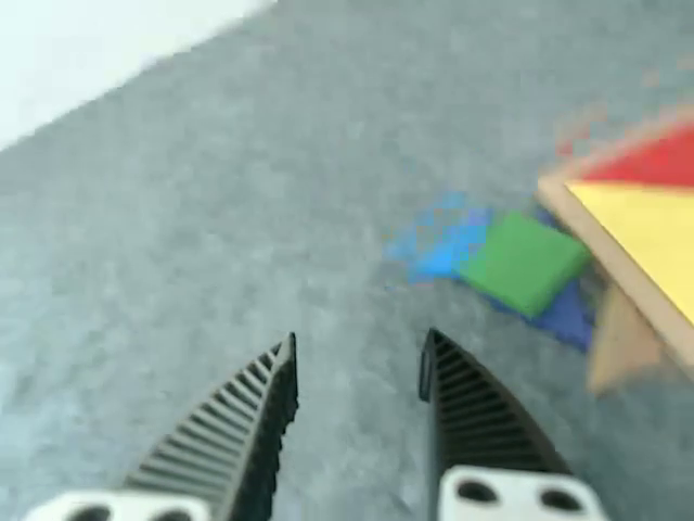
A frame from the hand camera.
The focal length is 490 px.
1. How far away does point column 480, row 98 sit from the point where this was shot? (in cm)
24.8
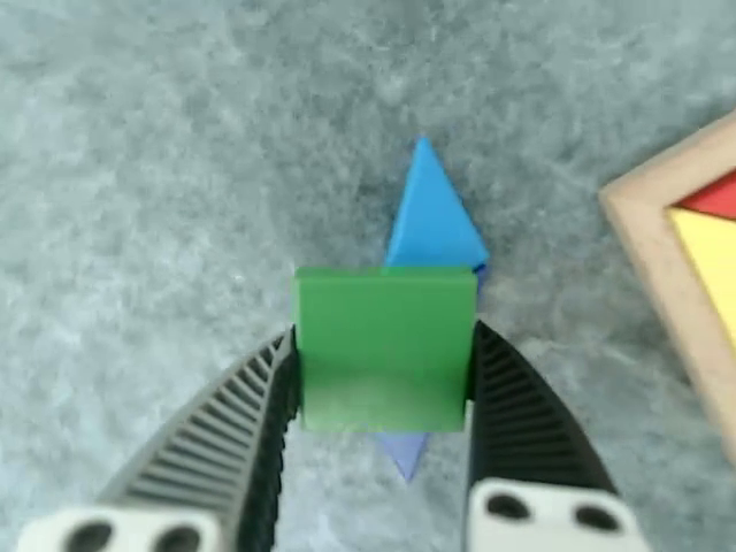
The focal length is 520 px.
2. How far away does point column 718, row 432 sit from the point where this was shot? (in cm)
14.6
